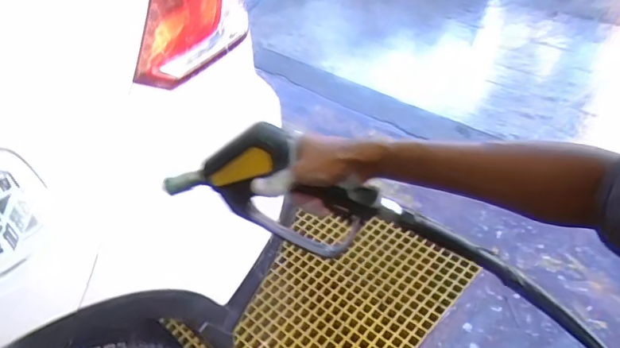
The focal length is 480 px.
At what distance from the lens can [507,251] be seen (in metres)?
1.75

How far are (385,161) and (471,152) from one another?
84 millimetres

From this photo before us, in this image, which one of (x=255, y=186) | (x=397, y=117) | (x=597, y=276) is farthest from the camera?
(x=397, y=117)

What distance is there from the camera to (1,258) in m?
0.66

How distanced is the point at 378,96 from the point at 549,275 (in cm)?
126.7

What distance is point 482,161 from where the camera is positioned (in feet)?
1.53

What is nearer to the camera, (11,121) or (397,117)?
(11,121)

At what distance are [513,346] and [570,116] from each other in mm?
1625

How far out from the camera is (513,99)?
2722mm

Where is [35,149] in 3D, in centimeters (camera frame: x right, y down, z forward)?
(-39.1, -3.5, 68.7)

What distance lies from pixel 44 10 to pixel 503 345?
58.06 inches

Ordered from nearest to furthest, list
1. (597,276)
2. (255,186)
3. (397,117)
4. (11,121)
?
(255,186) → (11,121) → (597,276) → (397,117)

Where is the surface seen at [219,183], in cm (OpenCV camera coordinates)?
(-10.1, 1.0, 54.2)

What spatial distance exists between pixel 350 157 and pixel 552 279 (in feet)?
4.84

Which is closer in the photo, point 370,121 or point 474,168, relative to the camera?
point 474,168

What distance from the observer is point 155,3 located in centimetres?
79.1

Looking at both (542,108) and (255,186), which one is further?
(542,108)

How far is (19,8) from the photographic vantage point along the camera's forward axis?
2.276ft

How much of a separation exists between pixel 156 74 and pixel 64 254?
32.3 cm

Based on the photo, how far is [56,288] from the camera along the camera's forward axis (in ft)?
2.37

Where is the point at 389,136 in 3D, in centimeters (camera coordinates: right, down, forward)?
(42.7, -20.4, 260.2)

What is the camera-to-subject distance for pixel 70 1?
29.10 inches

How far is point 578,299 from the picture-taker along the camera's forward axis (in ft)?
5.28
